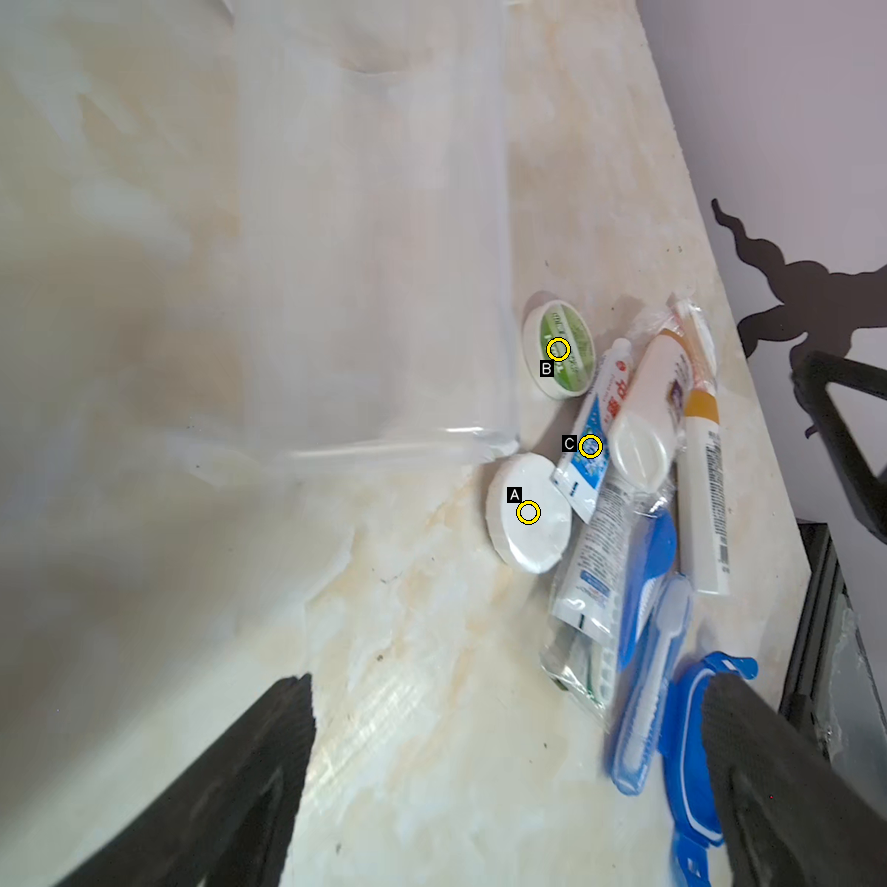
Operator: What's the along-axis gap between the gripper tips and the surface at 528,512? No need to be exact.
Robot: Something like 11 cm.
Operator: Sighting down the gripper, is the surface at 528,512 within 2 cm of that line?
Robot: no
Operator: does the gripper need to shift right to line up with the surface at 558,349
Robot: yes
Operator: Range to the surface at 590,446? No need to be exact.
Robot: Somewhere near 24 cm.
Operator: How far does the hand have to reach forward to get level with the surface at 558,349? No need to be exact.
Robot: Approx. 18 cm.
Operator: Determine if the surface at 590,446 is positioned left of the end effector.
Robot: no
